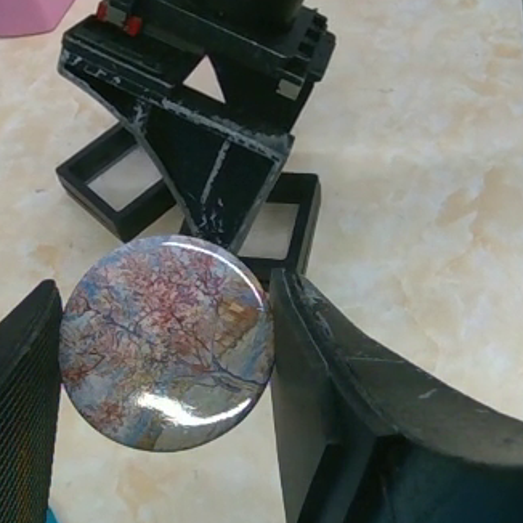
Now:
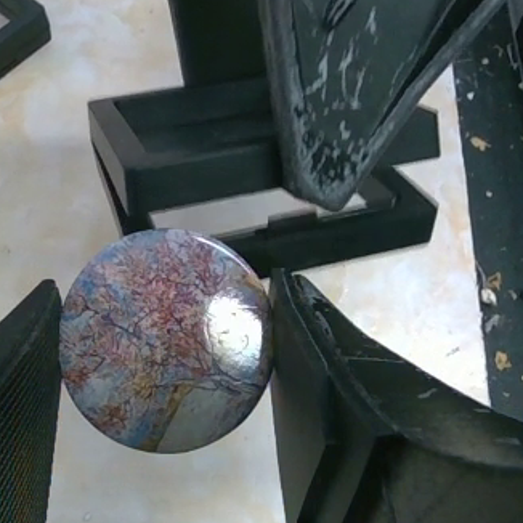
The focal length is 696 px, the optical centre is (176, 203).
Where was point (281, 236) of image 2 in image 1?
moved
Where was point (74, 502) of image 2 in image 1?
[212, 522]
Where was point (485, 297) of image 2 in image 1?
out of view
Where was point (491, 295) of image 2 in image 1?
out of view
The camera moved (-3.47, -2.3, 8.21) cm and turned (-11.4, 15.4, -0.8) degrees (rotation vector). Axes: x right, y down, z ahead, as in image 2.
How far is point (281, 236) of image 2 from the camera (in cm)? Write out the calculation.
In image 1: it moved, so can't triangulate
Depth ≈ 15.9 cm
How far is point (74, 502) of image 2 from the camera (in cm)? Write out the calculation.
In image 1: (212, 522)
Lens distortion: small
With the camera's turn undone = (212, 522) rotated by (11.4, -15.4, 0.8) degrees = (22, 370)
Parallax in y = 370 - 502 = -132 px
Pixels from centre = 370 - 203 = 167 px
Depth = (focal length × move down - pixels from centre × move ahead) / parallax = (696 × (-2.3) - 167 × 8.21) / (-132) = (-1600.8 - 1371.07) / (-132) = -2971.87 / (-132) = 22.5 cm
